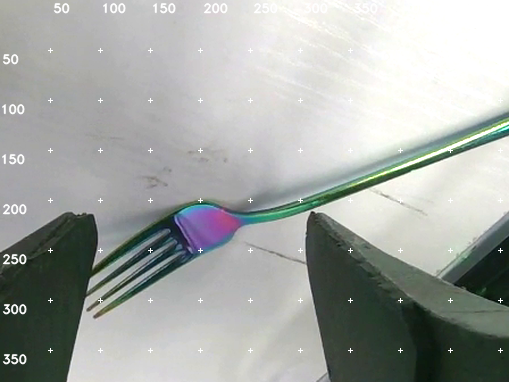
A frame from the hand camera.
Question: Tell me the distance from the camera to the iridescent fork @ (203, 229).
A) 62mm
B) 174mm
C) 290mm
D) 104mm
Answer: B) 174mm

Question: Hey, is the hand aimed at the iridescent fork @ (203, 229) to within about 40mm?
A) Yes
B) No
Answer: A) Yes

